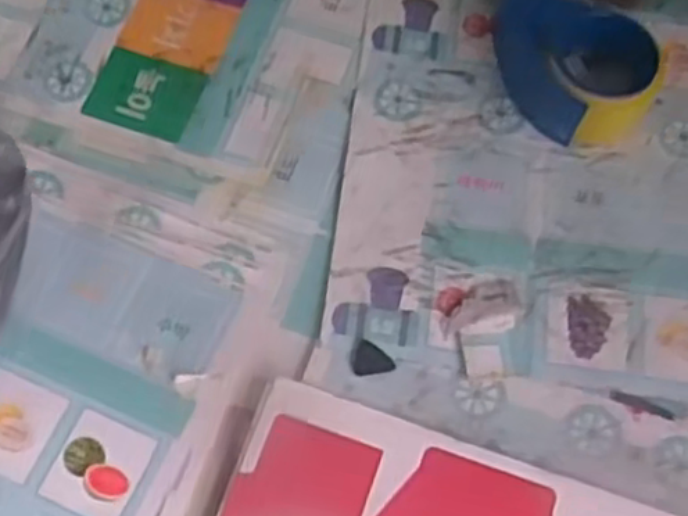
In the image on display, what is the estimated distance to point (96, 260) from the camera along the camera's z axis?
0.687 m

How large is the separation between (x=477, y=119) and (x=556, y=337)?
20.1 centimetres

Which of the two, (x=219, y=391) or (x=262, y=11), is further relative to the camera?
(x=262, y=11)

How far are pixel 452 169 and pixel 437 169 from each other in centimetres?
1.2

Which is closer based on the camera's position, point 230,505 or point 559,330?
point 230,505

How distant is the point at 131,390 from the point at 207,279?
0.101m

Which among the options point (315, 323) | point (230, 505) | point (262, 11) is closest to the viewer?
point (230, 505)

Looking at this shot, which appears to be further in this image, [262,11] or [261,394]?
[262,11]

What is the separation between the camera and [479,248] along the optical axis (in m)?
0.724

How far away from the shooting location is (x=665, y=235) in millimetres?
743

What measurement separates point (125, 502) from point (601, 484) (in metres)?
0.329

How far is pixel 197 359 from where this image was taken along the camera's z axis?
0.656 metres

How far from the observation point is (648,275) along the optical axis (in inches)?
28.54

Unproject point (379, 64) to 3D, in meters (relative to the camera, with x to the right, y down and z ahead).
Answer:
(0.028, -0.162, 0.799)

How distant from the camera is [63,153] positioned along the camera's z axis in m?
0.736

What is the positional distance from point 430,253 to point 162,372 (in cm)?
22.4

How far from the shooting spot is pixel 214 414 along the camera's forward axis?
64.0cm

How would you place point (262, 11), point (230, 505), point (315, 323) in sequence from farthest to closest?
1. point (262, 11)
2. point (315, 323)
3. point (230, 505)

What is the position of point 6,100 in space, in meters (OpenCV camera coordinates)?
(-0.277, -0.128, 0.755)

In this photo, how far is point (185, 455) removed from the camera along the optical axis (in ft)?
2.059

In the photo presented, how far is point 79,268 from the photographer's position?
680 mm

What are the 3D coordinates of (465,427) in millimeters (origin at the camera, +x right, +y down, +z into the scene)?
(86, 122, 659)

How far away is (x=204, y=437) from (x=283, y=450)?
5.6cm
